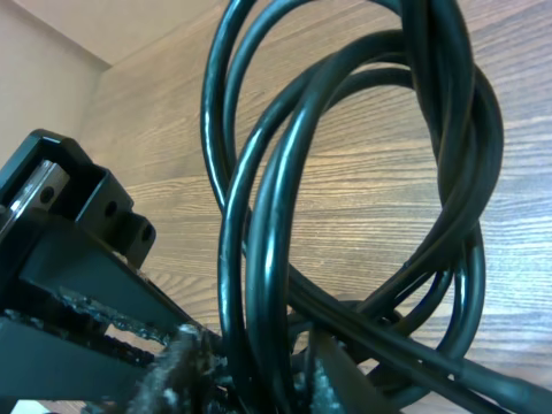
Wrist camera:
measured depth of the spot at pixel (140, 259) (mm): 162
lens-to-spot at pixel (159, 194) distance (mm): 648
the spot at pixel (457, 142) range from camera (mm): 90
